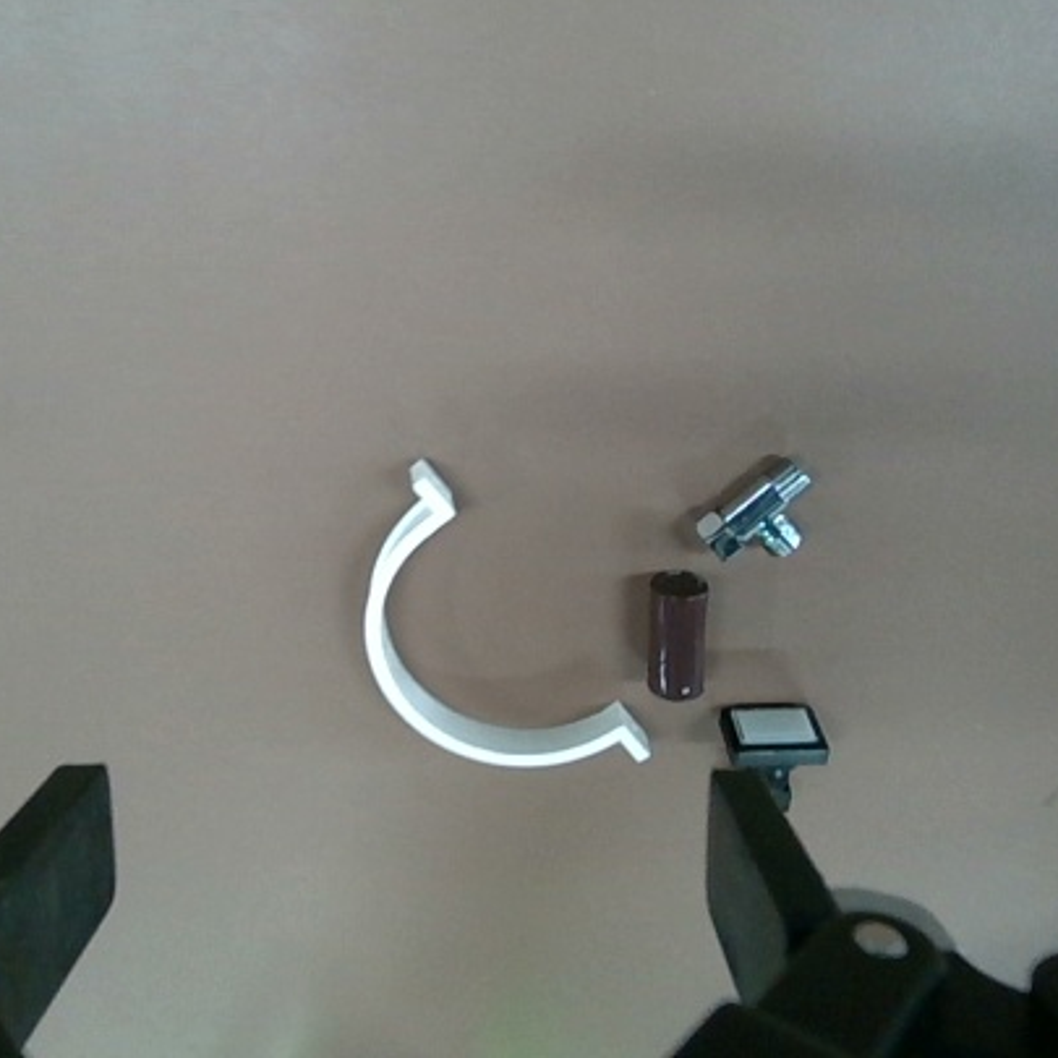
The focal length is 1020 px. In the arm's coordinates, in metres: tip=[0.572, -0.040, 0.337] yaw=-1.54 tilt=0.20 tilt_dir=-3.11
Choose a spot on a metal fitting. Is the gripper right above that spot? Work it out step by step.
Metal fitting: pixel (753, 521)
Spot straight below the gripper: (449, 370)
Error right in the picture ≈ 0.147 m
Error up in the picture ≈ -0.076 m
Picture right, in the arm's axes = (cos(yaw), sin(yaw)) = (cos(-1.54), sin(-1.54)) = (0.031, -1.000)
Picture up, in the arm's axes = (-sin(yaw), cos(yaw)) = (1.000, 0.031)
Move = error right × picture right + error up × picture up = 0.147 × (0.031, -1.000) + (-0.076) × (1.000, 0.031) = (-0.071, -0.149) m
Target = tip + move = (0.572, -0.040) + (-0.071, -0.149) = (0.501, -0.189) m
Length of the move = √((-0.071)² + (-0.149)²) = 0.165 m
Lined up (within 0.02 m)? 0.165 ≥ 0.02, so no
